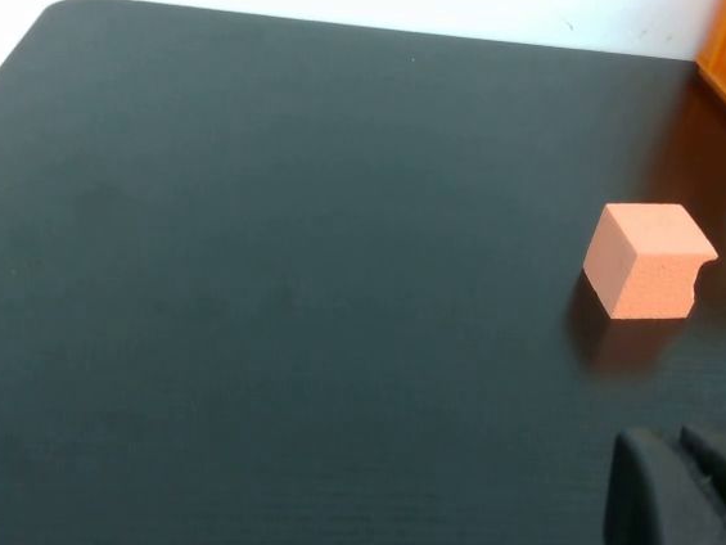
* **est. distance the small orange cube @ (648, 259) to the spot at (292, 80):** 27.4 centimetres.
* **distance from camera to the small orange cube @ (648, 259):** 33.0 centimetres.
* **the spot at (300, 297) camera range:** 34.0 centimetres.
* **the spot at (533, 25) observed depth:** 58.6 centimetres.
* **proximity winner the spot at (48, 446) vs the spot at (147, 142):** The spot at (48, 446).
